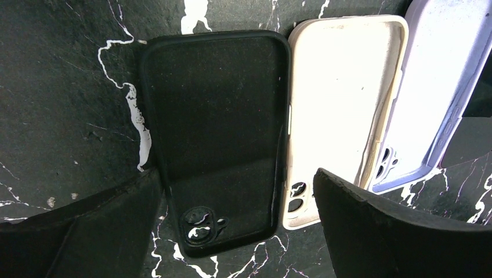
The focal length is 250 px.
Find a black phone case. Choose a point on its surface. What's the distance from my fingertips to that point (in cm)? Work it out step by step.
Where the fingertips would meet: at (237, 171), depth ≈ 14.9 cm
Black phone case: at (216, 75), depth ≈ 12.6 cm
Ahead = object depth - fingertip depth = 12.6 - 14.9 = -2.3 cm
Right of the fingertips ≈ -1.0 cm
Down from the fingertips ≈ -5.1 cm
Distance = sqrt(ahead^2 + right^2 + down^2) = sqrt((-2.3)^2 + (-1.0)^2 + (-5.1)^2) = 5.7 cm
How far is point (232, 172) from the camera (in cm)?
16.1
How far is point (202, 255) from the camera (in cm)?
19.4
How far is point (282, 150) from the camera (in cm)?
16.3
